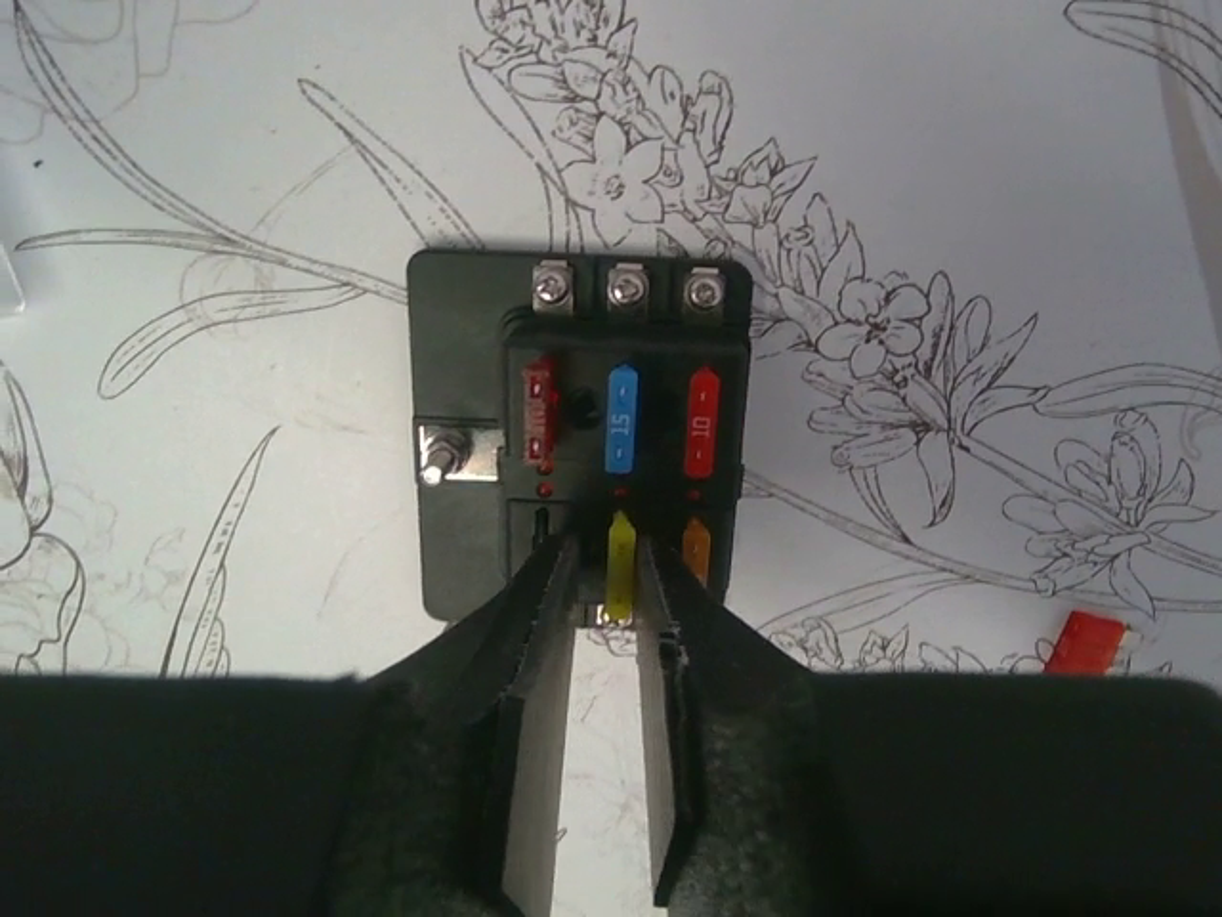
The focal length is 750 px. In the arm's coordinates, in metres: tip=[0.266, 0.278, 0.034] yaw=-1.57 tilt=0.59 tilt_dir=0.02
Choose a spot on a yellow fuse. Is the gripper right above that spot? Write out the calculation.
Yellow fuse: at (619, 533)
Going straight down, the gripper lands at: (589, 546)
Error right in the picture ≈ 0.006 m
Error up in the picture ≈ 0.006 m
Picture right, in the arm's axes = (cos(yaw), sin(yaw)) = (cos(-1.57), sin(-1.57)) = (0.001, -1.000)
Picture up, in the arm's axes = (-sin(yaw), cos(yaw)) = (1.000, 0.001)
Move = error right × picture right + error up × picture up = 0.006 × (0.001, -1.000) + 0.006 × (1.000, 0.001) = (0.006, -0.006) m
Goal = tip + move = (0.266, 0.278) + (0.006, -0.006) = (0.272, 0.272) m
Length of the move = √(0.006² + (-0.006)²) = 0.008 m
Lined up (within 0.02 m)? 0.008 < 0.02, so yes
